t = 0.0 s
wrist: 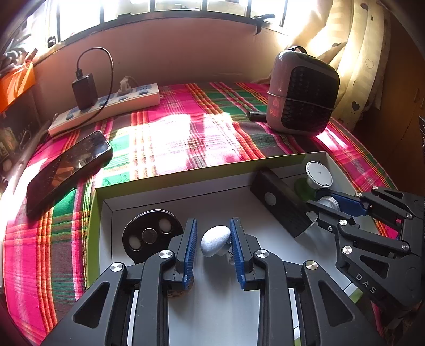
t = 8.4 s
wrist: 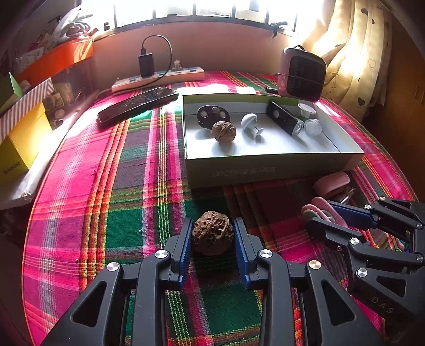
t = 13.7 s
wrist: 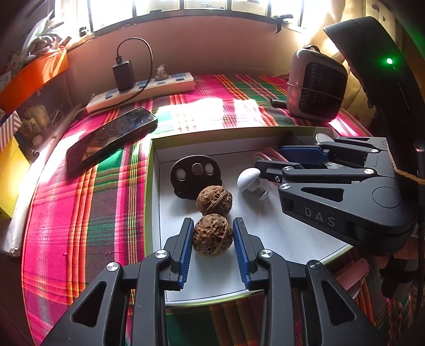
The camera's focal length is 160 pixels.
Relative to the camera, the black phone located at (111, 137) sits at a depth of 19.9 cm.
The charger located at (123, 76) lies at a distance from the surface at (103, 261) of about 34.6 cm.
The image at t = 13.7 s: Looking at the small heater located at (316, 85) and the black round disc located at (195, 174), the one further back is the small heater.
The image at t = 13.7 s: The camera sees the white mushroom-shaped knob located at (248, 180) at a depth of 14.0 cm.
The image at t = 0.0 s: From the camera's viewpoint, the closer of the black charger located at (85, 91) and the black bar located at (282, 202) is the black bar.
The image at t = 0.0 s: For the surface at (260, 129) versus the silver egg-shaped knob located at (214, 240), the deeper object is the surface at (260, 129).
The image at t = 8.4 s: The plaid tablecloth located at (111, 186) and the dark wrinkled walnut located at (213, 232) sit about 12.1 cm from each other.
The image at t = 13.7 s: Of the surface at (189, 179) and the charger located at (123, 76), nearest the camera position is the surface at (189, 179).
